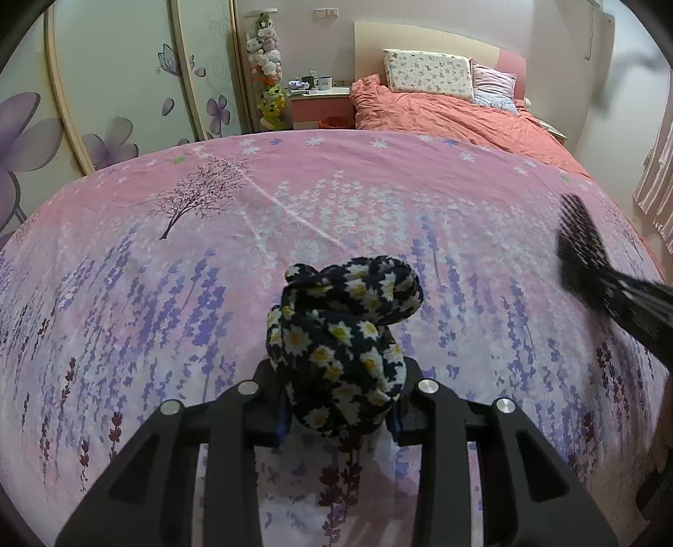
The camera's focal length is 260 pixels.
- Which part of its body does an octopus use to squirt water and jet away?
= Its siphon
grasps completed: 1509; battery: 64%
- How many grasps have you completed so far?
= 1509 grasps
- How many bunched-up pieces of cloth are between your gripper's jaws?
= Just one
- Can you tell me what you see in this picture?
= My black gripper is holding a bunched-up dark cloth with a daisy print above a pink and purple flowered bed, with another bed under a coral cover in the background.
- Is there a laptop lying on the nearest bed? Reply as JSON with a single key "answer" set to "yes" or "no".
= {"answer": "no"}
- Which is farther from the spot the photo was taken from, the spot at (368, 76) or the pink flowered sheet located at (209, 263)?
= spot at (368, 76)
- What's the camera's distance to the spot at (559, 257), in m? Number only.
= 0.166
